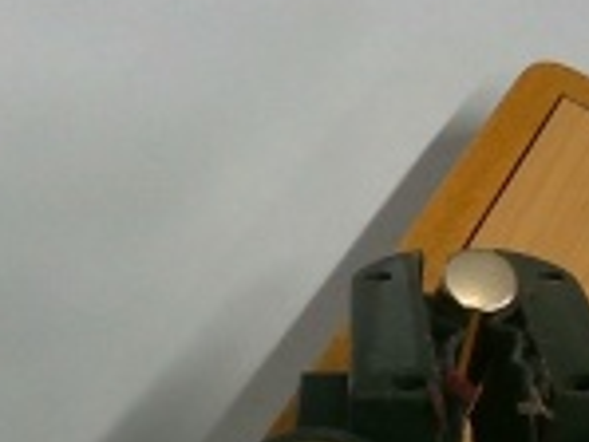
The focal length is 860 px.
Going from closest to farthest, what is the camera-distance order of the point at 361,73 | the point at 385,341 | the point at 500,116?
the point at 385,341 → the point at 500,116 → the point at 361,73

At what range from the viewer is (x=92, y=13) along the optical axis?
0.581 feet

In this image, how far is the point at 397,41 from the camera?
190mm

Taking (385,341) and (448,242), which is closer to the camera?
(385,341)

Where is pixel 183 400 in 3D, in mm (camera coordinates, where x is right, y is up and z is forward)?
(-17, -29, 137)

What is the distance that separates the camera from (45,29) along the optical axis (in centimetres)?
17.3

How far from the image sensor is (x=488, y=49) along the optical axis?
0.194 meters

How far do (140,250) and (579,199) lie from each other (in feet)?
0.247

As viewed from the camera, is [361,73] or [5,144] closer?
[5,144]

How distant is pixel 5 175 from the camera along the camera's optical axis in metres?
0.153

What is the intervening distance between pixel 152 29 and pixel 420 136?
0.189ft

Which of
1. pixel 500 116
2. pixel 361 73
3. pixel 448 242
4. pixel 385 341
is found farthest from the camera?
pixel 361 73

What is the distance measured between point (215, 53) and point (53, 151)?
4.0cm

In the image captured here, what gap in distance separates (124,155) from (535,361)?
0.335ft

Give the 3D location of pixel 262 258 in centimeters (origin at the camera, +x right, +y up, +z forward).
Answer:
(-0.5, -0.7, 15.4)

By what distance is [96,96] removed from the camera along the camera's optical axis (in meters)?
0.166

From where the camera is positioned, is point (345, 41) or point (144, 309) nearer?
point (144, 309)

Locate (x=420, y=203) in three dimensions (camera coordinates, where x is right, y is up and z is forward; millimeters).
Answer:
(25, 3, 167)

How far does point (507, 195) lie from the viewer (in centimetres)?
14.1

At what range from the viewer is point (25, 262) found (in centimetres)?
14.5

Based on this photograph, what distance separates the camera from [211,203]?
0.519ft
